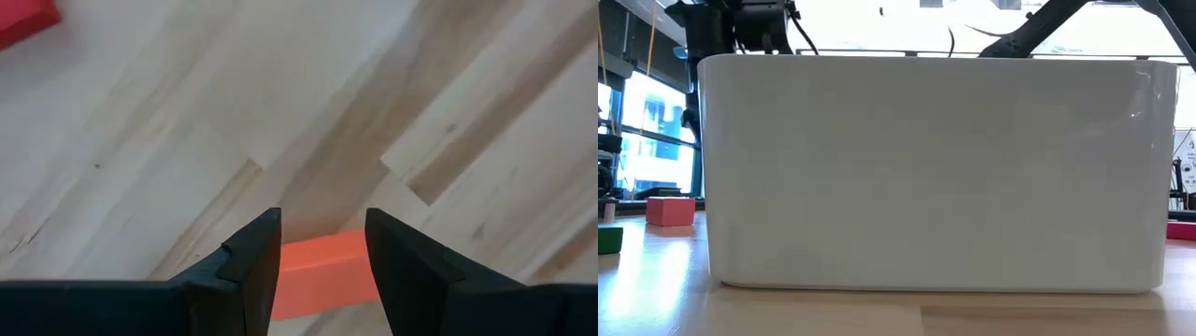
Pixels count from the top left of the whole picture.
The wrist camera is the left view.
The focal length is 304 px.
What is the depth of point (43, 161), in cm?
16.3
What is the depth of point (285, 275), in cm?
15.8
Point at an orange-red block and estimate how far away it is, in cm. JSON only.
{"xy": [322, 275], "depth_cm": 16.0}
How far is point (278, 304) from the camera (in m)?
0.16
